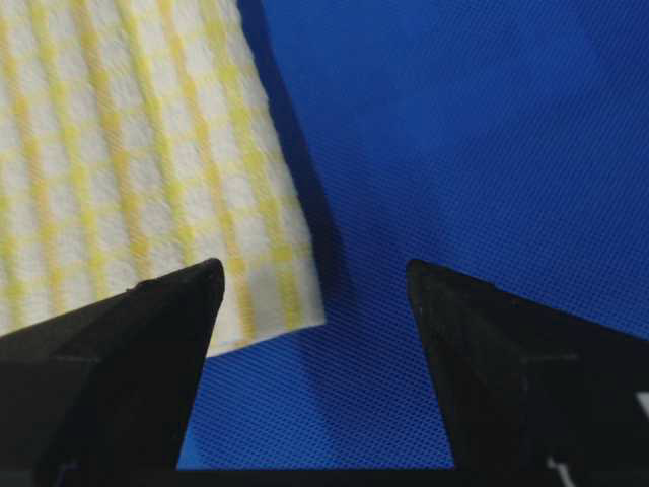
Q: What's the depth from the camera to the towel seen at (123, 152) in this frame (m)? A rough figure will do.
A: Approximately 0.19 meters.
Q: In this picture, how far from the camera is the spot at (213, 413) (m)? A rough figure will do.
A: Approximately 0.19 meters.
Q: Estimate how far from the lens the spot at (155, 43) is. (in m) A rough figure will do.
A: Approximately 0.20 meters.
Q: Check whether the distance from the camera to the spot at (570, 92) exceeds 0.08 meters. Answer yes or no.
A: Yes.
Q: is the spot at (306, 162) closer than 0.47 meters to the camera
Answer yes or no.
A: Yes.
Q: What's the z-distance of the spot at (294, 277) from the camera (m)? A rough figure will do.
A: Approximately 0.18 meters.
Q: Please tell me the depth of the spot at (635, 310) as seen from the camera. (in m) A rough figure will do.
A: Approximately 0.18 meters.
